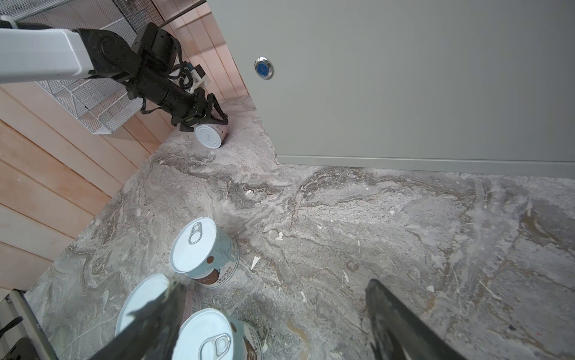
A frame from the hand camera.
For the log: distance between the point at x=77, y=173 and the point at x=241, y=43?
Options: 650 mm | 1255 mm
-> 650 mm
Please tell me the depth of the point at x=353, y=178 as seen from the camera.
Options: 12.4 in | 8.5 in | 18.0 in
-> 12.4 in
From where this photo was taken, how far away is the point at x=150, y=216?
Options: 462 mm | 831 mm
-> 462 mm
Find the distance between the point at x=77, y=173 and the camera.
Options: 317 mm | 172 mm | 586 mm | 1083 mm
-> 586 mm
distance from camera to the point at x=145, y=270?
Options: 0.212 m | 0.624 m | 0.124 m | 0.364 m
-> 0.364 m
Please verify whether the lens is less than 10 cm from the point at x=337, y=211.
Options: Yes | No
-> No
